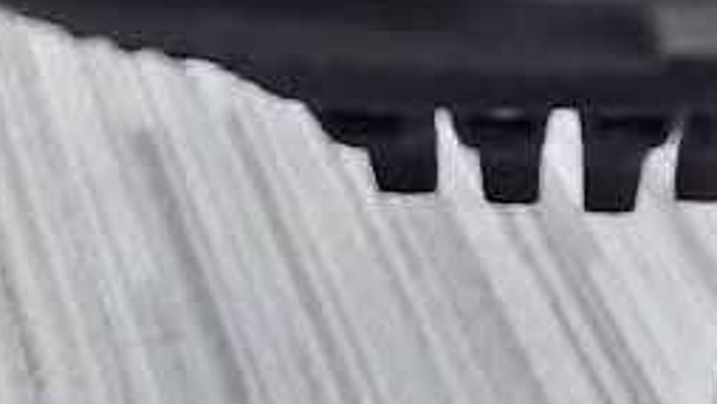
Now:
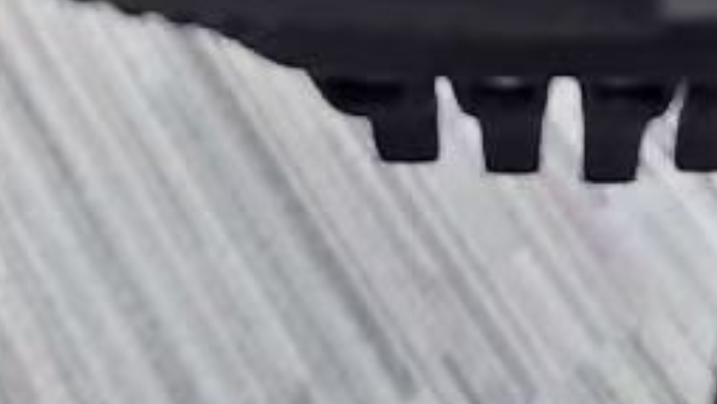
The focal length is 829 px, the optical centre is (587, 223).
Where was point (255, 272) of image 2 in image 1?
out of view
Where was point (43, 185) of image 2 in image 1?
[7, 379]
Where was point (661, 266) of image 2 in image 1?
out of view
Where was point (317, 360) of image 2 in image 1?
out of view
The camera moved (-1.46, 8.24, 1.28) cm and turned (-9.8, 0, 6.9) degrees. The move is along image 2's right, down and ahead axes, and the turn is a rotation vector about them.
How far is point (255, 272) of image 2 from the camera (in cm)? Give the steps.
Same point in image 1: out of view, so can't triangulate
Estimated depth ≈ 58.7 cm
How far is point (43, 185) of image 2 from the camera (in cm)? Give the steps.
Same point in image 1: (7, 379)
Lens distortion: small
With the camera's turn undone = (7, 379) rotated by (9.8, 0, -6.9) degrees = (35, 302)
Shift in y = 302 - 185 = 117 px
Pixels from centre = 302 - 223 = 79 px
Depth = (focal length · move down - pixels from centre · move ahead) / shift = (829 · 8.24 - 79 · 1.28) / 117 = (6830.96 - 101.12) / 117 = 6729.84 / 117 = 57.5 cm
